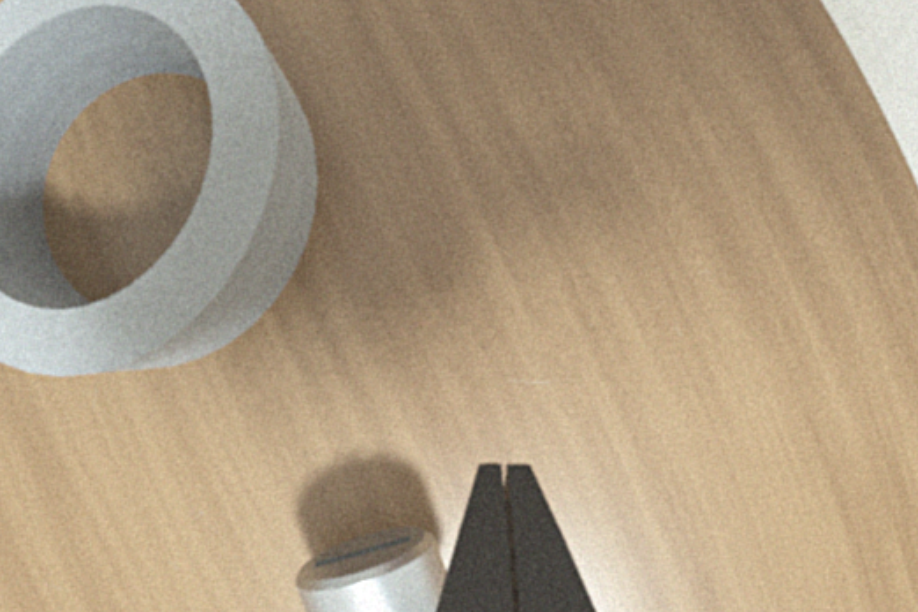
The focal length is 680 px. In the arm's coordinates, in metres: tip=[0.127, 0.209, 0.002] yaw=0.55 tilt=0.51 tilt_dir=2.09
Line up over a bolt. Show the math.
Bolt: pixel (377, 604)
Where the gripper would land: (479, 434)
Error right in the picture ≈ -0.024 m
Error up in the picture ≈ -0.036 m
Picture right, in the arm's axes = (cos(yaw), sin(yaw)) = (cos(0.55), sin(0.55)) = (0.853, 0.523)
Picture up, in the arm's axes = (-sin(yaw), cos(yaw)) = (-0.523, 0.853)
Move = error right × picture right + error up × picture up = -0.024 × (0.853, 0.523) + (-0.036) × (-0.523, 0.853) = (-0.002, -0.043) m
Goal = tip + move = (0.127, 0.209) + (-0.002, -0.043) = (0.125, 0.166) m
Distance to move = √((-0.002)² + (-0.043)²) = 0.043 m
Lined up before moving (within 0.02 m)? 0.043 ≥ 0.02, so no
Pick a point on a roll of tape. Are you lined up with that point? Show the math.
Roll of tape: pixel (18, 136)
Where the gripper would land: (479, 434)
Error right in the picture ≈ -0.136 m
Error up in the picture ≈ 0.081 m
Picture right, in the arm's axes = (cos(yaw), sin(yaw)) = (cos(0.55), sin(0.55)) = (0.853, 0.523)
Picture up, in the arm's axes = (-sin(yaw), cos(yaw)) = (-0.523, 0.853)
Move = error right × picture right + error up × picture up = -0.136 × (0.853, 0.523) + 0.081 × (-0.523, 0.853) = (-0.158, -0.002) m
Goal = tip + move = (0.127, 0.209) + (-0.158, -0.002) = (-0.031, 0.207) m
Distance to move = √((-0.158)² + (-0.002)²) = 0.158 m
Lined up (within 0.02 m)? 0.158 ≥ 0.02, so no
